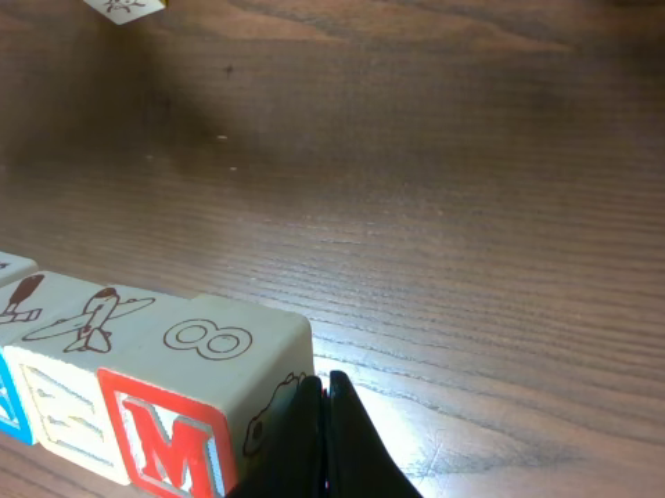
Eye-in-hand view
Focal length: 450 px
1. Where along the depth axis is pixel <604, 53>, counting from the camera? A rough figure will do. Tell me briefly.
Approximately 8 inches.
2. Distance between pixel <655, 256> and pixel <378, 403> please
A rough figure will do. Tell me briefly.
Close to 5 inches.
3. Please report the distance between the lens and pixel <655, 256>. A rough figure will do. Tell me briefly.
Approximately 8 inches.
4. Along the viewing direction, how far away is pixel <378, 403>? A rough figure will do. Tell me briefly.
The camera is 9 inches from pixel <378, 403>.
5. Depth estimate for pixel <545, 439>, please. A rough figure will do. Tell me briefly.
The camera is 8 inches from pixel <545, 439>.
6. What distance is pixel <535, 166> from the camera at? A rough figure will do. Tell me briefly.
Estimated at 8 inches.
